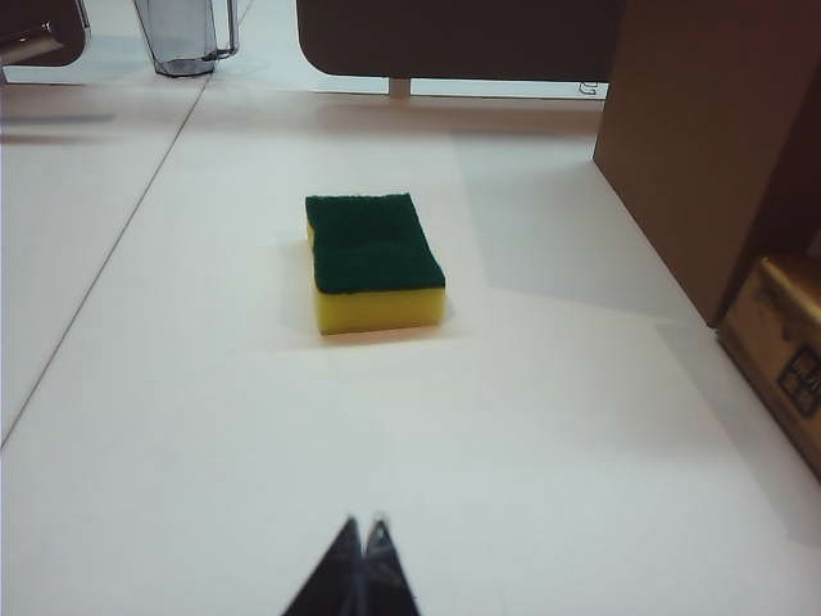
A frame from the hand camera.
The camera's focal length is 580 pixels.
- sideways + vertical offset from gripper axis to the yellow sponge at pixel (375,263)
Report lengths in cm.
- 1.9cm to the left, then 5.4cm down
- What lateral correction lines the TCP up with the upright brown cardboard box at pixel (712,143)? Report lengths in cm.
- 17.1cm to the right
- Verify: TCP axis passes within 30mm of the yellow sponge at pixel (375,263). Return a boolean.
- false
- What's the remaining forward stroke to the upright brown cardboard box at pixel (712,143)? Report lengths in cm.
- 27.3cm
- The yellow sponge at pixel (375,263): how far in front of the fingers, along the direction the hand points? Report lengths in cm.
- 22.8cm
